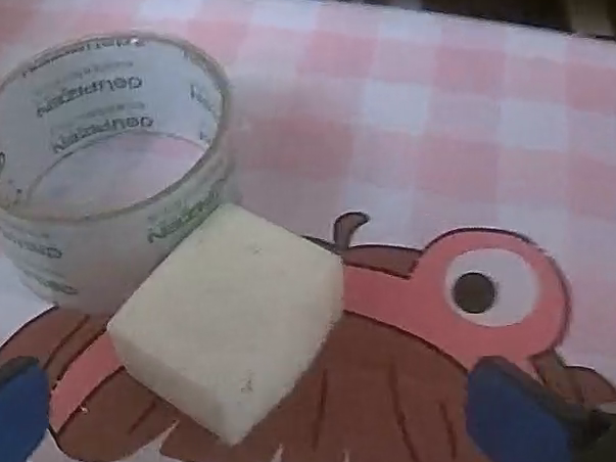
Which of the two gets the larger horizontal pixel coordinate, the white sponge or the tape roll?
The white sponge.
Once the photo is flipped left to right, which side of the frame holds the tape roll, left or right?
Right.
